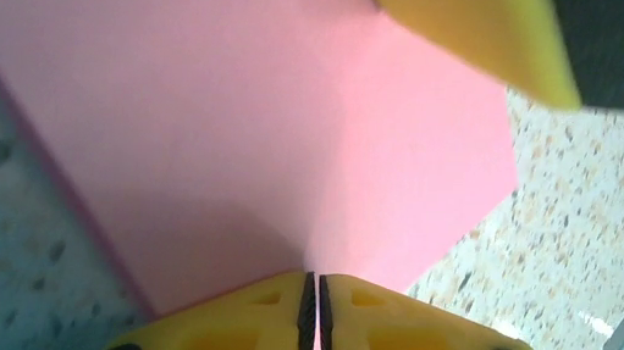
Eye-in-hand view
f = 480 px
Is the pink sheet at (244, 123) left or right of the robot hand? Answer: left
